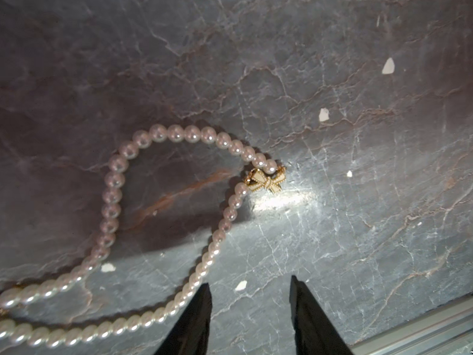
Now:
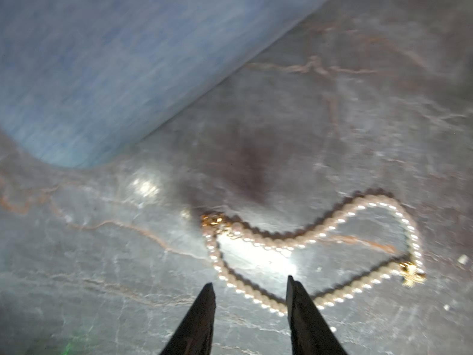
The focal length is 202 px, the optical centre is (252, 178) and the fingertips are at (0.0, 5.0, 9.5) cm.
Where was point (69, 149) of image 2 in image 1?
out of view
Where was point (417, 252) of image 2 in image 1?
[248, 155]
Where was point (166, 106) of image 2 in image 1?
out of view
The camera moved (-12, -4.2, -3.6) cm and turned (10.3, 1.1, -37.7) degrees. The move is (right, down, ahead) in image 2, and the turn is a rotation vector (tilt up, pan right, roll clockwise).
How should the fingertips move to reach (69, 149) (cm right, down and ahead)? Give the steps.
Match in image 1: out of view, so can't triangulate
Estimated depth ≈ 7.8 cm
Right of the camera = (x − centre x) × depth / focal length = (69 − 252) × 7.8 / 202 = -7.1 cm
Down from the camera = (y − centre y) × depth / focal length = (149 − 178) × 7.8 / 202 = -1.1 cm
Offset = (right, down, depth) − fingertips = (-7.1, -1.1, 7.8) − (0.0, 5.0, 9.5) = (-7.1, -6.1, -1.7) cm
Between the fingers? no
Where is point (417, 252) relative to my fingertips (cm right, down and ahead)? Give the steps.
Match in image 1: (248, 155)
Lens distortion: small
Corrected for the turn = (248, 155) rotated by (-10.3, -1.1, 37.7) degrees = (248, 190)
Parallax in x = 248 − 417 = -169 px
Pixels from centre = 248 − 252 = -4 px
Depth = (focal length × move right − pixels from centre × move ahead) / parallax = (202 × (-12) − (-4) × (-3.6)) / (-169) = (-2424 − 14.4) / (-169) = -2438.4 / (-169) = 14.4 cm
Right of the camera ≈ 11.8 cm
Down from the camera ≈ 4.9 cm
Offset = (right, down, depth) − fingertips = (11.8, 4.9, 14.4) − (0.0, 5.0, 9.5) = (11.8, -0.1, 4.9) cm
Between the fingers? no
